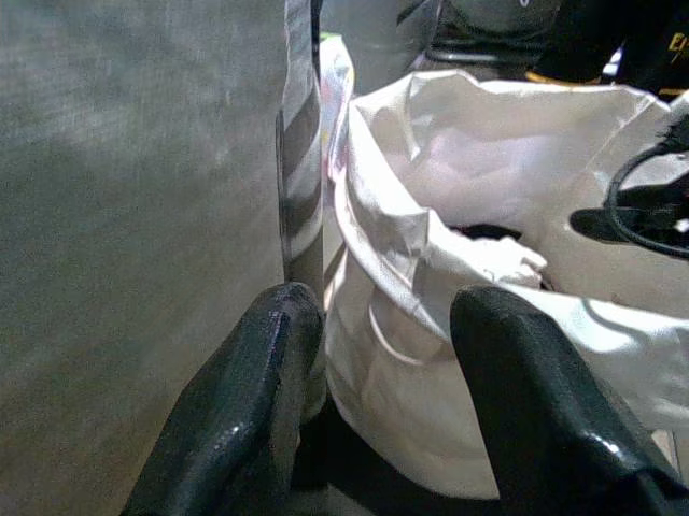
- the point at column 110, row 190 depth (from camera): 104 mm
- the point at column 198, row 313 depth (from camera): 154 mm
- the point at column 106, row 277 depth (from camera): 109 mm
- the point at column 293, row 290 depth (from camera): 99 mm
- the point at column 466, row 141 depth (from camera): 545 mm
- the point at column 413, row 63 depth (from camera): 1243 mm
